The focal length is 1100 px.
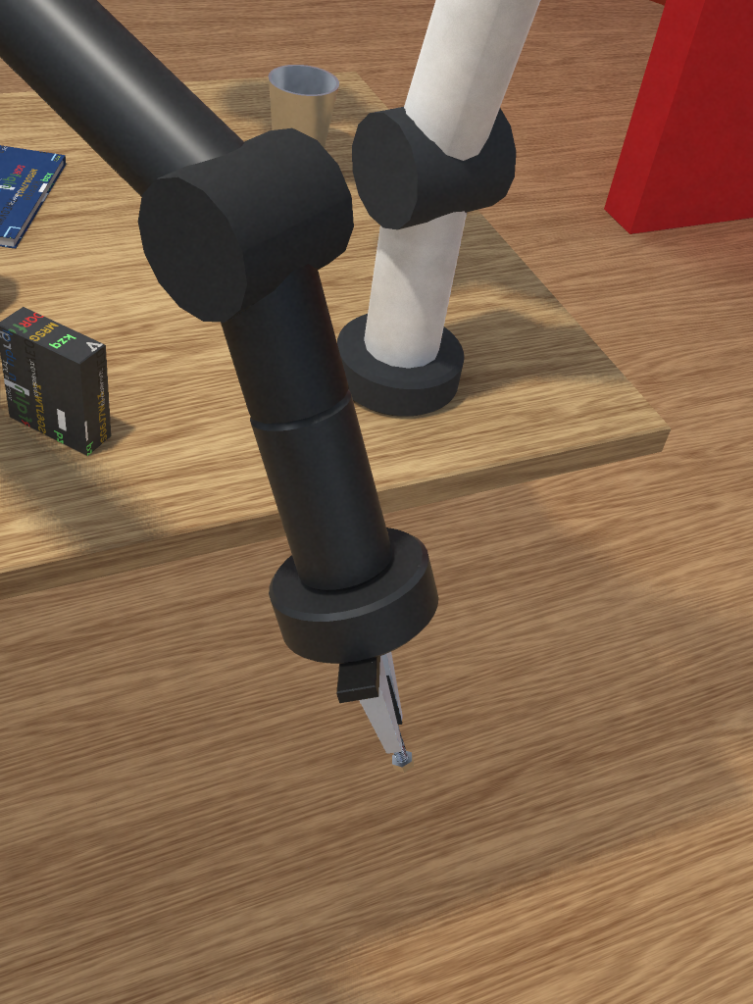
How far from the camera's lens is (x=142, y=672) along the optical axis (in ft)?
5.442

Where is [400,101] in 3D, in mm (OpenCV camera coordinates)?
(69, -1156, 3172)

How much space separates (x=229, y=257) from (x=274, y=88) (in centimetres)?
79.0

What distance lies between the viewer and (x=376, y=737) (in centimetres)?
162.7

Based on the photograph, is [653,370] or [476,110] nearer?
[476,110]

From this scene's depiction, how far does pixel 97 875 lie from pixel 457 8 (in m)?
1.168

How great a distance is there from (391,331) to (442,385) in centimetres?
6.0

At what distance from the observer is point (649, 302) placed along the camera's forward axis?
2.571 meters

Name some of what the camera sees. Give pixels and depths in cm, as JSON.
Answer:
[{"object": "cup", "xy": [303, 107], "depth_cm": 108.3}]

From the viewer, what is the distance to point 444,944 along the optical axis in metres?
1.417

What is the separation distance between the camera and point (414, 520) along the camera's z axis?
1.962 meters

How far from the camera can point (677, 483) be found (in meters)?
2.121

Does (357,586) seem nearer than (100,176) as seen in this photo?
Yes

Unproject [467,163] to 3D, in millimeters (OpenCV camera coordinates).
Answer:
(61, -229, 744)

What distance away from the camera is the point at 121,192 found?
1.066 meters

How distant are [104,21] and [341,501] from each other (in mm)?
194

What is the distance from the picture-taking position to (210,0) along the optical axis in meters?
3.527

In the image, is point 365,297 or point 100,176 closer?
point 365,297
